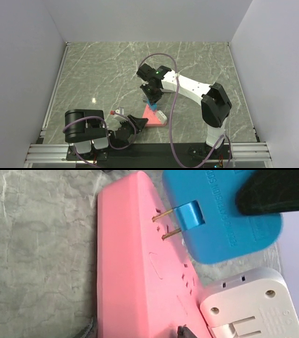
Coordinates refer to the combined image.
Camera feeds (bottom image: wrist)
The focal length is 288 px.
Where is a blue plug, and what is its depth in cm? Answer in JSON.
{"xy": [222, 192], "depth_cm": 15.3}
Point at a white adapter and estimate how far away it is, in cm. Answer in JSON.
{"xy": [251, 313], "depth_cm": 19.3}
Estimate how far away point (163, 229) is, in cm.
17.4
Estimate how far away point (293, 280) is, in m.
0.654
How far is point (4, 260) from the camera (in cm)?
12.8
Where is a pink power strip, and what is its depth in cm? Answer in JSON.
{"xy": [138, 302], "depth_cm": 13.4}
